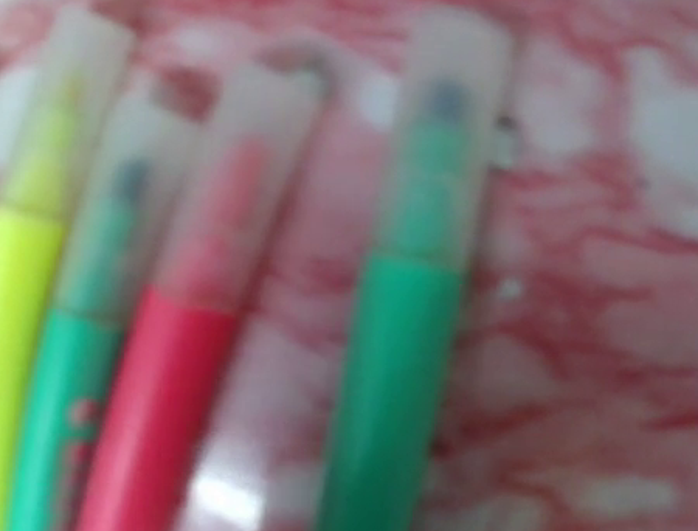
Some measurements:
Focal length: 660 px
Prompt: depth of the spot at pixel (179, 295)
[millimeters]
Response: 94

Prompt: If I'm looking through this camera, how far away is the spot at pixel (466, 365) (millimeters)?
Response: 99

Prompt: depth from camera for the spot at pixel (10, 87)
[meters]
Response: 0.113

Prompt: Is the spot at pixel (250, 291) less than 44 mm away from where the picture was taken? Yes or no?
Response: no

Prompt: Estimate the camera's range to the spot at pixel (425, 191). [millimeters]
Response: 91

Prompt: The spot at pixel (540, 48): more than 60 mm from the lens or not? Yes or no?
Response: yes

